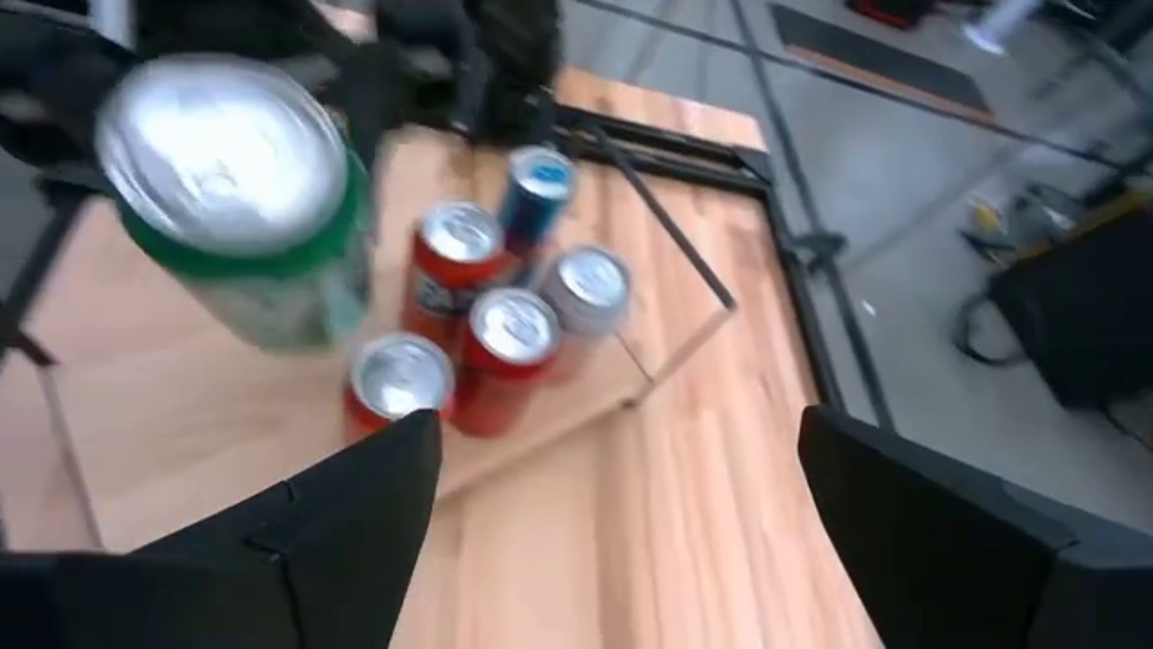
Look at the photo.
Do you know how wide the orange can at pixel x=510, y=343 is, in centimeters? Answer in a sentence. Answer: The orange can at pixel x=510, y=343 is roughly 5.4 centimeters across.
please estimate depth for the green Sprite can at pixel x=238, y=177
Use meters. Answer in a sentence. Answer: The green Sprite can at pixel x=238, y=177 appears at a camera distance of 0.149 meters.
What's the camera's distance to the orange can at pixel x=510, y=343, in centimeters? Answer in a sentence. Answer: The camera is separated from the orange can at pixel x=510, y=343 by 36.4 centimeters.
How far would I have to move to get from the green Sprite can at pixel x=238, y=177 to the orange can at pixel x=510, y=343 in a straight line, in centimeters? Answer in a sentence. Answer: Measured in 3D, the distance from the green Sprite can at pixel x=238, y=177 to the orange can at pixel x=510, y=343 is 22.6 centimeters.
